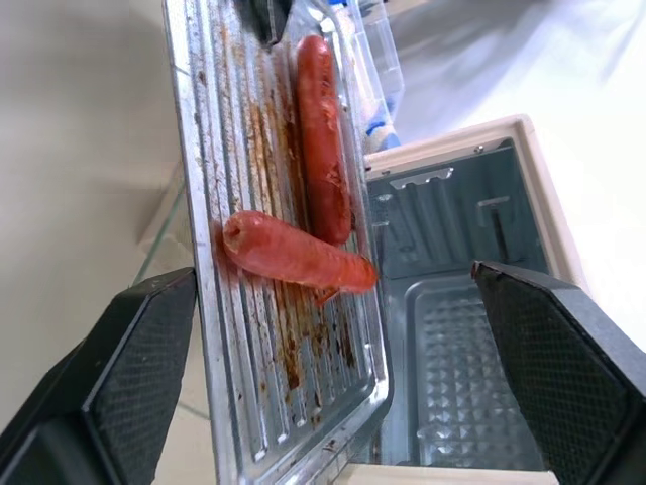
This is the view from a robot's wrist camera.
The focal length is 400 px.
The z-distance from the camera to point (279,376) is 0.133 m.
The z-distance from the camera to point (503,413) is 0.352 m.
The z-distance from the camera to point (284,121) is 0.172 m.
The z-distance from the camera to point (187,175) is 0.106 m.
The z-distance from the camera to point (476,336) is 0.410 m.
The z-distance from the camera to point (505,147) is 0.322 m.
